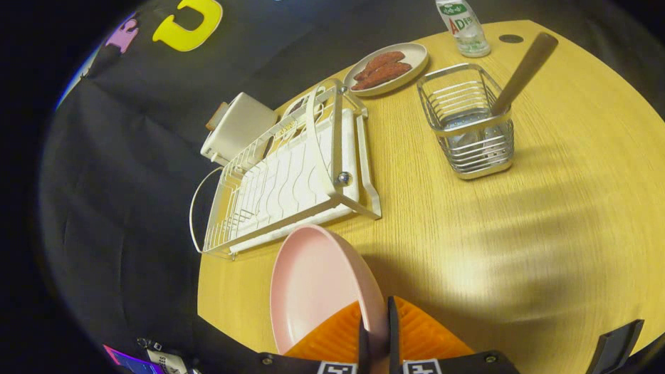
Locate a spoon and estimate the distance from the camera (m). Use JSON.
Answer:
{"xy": [524, 72], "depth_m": 0.094}

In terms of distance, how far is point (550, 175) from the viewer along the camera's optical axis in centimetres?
15.8

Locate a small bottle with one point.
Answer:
[460,19]

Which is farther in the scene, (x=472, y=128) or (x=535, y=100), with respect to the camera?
(x=535, y=100)

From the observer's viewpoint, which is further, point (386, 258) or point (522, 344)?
point (386, 258)

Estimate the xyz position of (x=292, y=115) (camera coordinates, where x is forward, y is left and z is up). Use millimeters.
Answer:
(445, 84, 164)

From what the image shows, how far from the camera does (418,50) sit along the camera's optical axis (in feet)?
1.359

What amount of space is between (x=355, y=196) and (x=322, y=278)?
0.125m

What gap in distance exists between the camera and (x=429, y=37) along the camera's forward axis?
482 mm

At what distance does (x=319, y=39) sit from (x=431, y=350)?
2.573ft

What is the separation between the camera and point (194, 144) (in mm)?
1043

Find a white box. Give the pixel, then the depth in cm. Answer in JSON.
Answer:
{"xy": [236, 127], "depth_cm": 58.4}

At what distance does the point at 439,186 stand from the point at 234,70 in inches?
31.76

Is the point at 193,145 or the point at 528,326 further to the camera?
the point at 193,145

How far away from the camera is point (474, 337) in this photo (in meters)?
0.133

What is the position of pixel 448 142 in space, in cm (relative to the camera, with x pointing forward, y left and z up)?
(20.5, -11.0, 5.3)

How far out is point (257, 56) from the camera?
2.076 ft

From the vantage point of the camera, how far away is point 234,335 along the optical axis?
38.1 cm

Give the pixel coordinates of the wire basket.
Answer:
(470,125)

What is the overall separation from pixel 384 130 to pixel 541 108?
9.68 inches

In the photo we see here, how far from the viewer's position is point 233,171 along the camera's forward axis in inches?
24.18

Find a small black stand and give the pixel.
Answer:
(614, 349)

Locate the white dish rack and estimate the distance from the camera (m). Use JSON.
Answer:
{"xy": [288, 177], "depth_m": 0.461}
